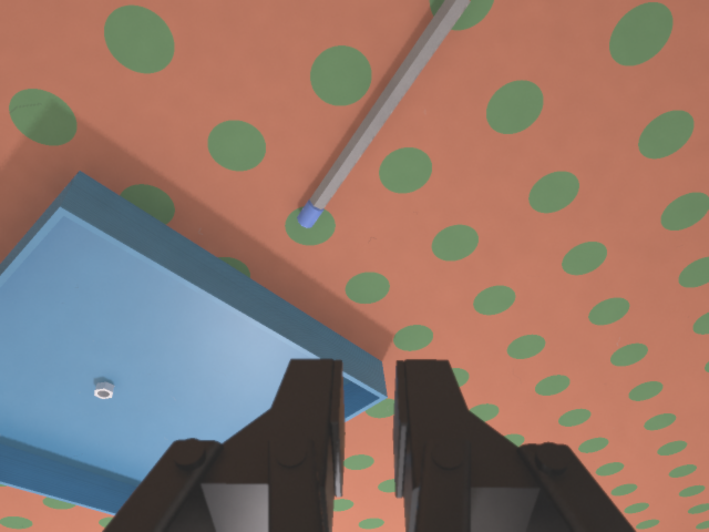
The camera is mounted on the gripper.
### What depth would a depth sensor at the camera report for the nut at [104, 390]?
32 centimeters

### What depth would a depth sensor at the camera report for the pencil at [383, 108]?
21 centimeters

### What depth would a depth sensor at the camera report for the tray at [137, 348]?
30 centimeters

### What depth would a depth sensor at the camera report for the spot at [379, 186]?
25 centimeters

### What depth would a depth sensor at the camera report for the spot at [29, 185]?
23 centimeters

